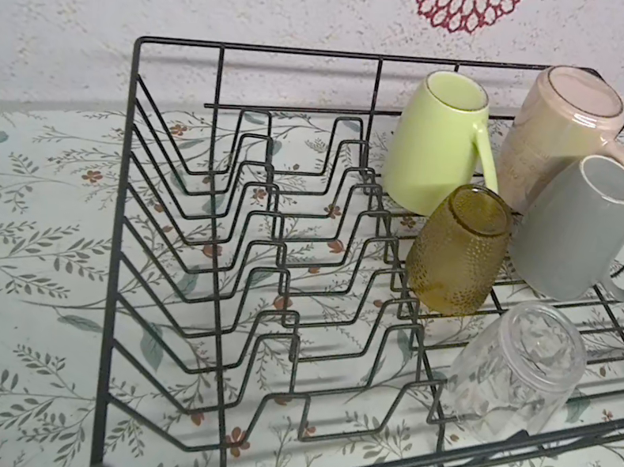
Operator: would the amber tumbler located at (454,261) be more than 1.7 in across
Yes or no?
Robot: yes
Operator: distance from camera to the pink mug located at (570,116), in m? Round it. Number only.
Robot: 0.45
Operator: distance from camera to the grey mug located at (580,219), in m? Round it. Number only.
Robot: 0.42
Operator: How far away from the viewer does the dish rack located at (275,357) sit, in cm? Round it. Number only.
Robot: 40
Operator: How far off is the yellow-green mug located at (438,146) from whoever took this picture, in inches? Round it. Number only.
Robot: 18
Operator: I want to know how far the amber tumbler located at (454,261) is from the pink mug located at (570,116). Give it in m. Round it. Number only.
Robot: 0.16
